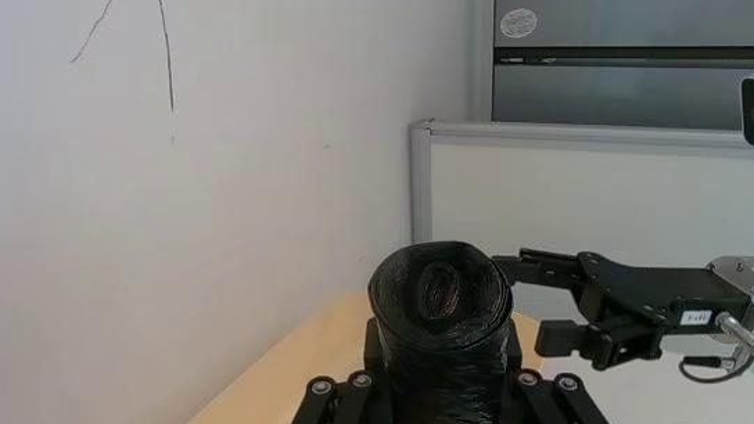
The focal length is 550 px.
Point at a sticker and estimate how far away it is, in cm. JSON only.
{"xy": [519, 24], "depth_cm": 92.9}
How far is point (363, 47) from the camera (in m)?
0.672
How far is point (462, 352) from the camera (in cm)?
14.5
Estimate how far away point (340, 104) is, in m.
0.648
